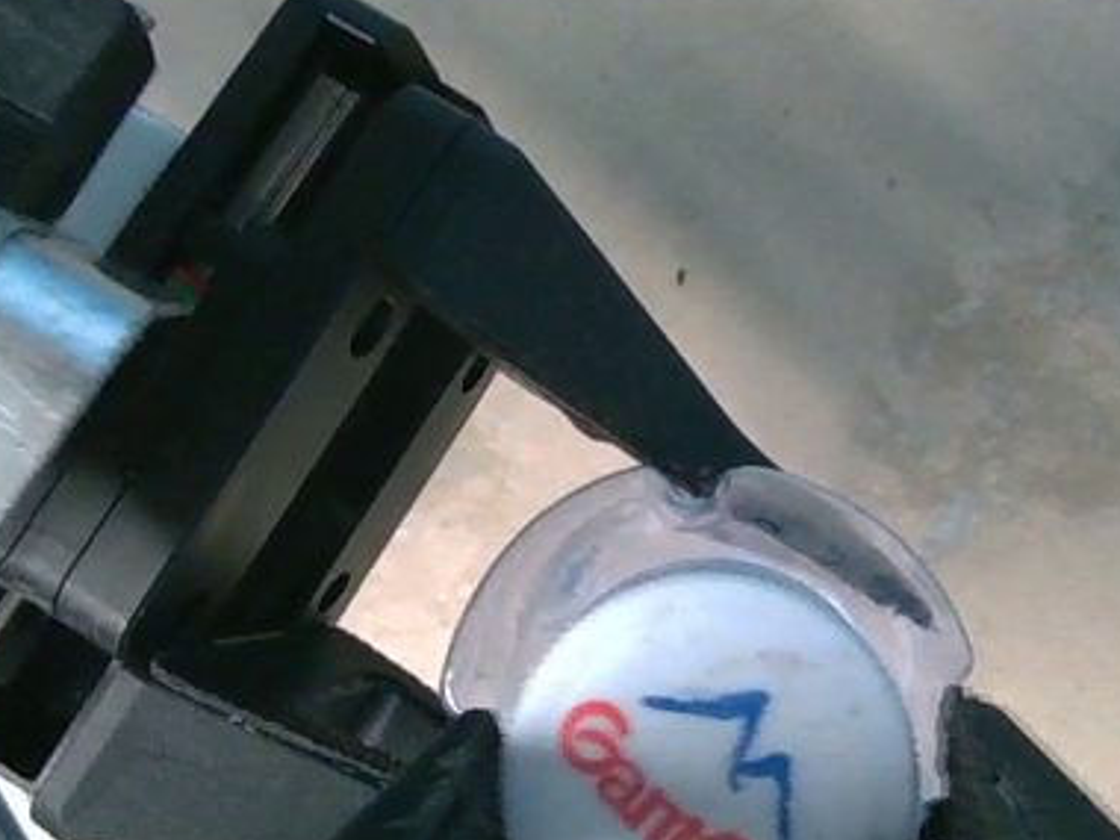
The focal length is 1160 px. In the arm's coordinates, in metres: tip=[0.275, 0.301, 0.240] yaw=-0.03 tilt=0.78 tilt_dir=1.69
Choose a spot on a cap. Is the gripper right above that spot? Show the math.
Cap: at (708, 785)
Spot straight below the gripper: (731, 767)
Offset right in the picture ≈ 0.000 m
Offset up in the picture ≈ -0.001 m
Picture right, in the arm's axes = (cos(yaw), sin(yaw)) = (cos(-0.03), sin(-0.03)) = (1.000, -0.030)
Picture up, in the arm's axes = (-sin(yaw), cos(yaw)) = (0.030, 1.000)
Move = offset right × picture right + offset up × picture up = 0.000 × (1.000, -0.030) + (-0.001) × (0.030, 1.000) = (0.000, -0.001) m
New position = tip + move = (0.275, 0.301) + (0.000, -0.001) = (0.275, 0.300) m
Length of the move = √(0.000² + (-0.001)²) = 0.001 m
Lined up (within 0.02 m)? 0.001 < 0.02, so yes
